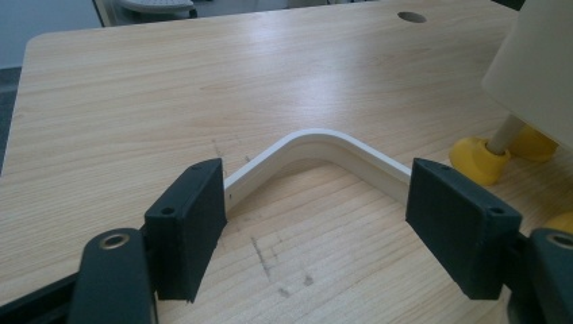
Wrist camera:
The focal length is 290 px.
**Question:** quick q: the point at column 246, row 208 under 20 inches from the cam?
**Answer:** Yes

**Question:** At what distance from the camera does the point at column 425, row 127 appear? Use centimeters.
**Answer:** 29.0 centimeters.

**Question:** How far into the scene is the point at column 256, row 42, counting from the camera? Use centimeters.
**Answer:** I'd estimate 38.9 centimeters.

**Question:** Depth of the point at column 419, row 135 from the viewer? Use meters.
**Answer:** About 0.281 meters from the camera.

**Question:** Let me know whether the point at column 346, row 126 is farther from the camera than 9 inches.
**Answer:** Yes

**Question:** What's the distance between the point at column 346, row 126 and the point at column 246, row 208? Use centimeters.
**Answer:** I get 13.2 centimeters.

